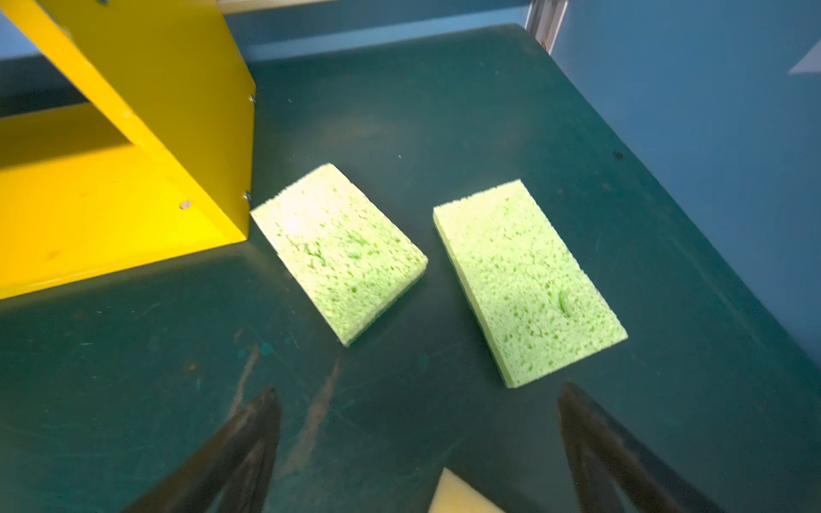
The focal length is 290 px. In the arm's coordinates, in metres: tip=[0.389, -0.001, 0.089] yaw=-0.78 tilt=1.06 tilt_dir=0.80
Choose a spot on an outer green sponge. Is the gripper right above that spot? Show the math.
Outer green sponge: pixel (545, 316)
Where the gripper would land: (412, 418)
Gap right in the picture ≈ 0.078 m
Gap up in the picture ≈ 0.046 m
Picture right, in the arm's axes = (cos(yaw), sin(yaw)) = (cos(-0.78), sin(-0.78)) = (0.711, -0.703)
Picture up, in the arm's axes = (-sin(yaw), cos(yaw)) = (0.703, 0.711)
Move = gap right × picture right + gap up × picture up = 0.078 × (0.711, -0.703) + 0.046 × (0.703, 0.711) = (0.088, -0.022) m
Target = tip + move = (0.389, -0.001) + (0.088, -0.022) = (0.477, -0.023) m
Distance to move = √(0.088² + (-0.022)²) = 0.091 m
Lined up (within 0.02 m)? 0.091 ≥ 0.02, so no
